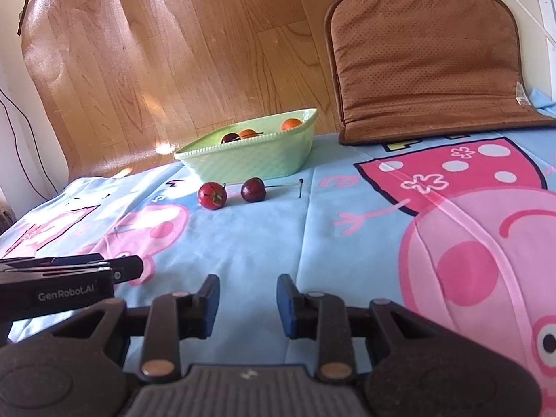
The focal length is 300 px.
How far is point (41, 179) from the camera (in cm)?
75.8
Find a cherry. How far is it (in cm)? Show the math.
Position in the image: (212, 194)
Edge pixels: (198, 191), (226, 200)
Span in pixels = √((226 - 198)² + (200 - 191)²) = 29 px
True span ≈ 3.1 cm
Distance from the camera = focal length · true span / span in pixels = 300 · 3.1 / 29 = 32.1 cm
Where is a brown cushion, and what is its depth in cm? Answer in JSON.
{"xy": [420, 63], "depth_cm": 39.6}
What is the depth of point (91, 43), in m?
0.530
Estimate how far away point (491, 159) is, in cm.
22.7
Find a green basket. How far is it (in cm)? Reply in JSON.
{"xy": [272, 154], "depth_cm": 32.5}
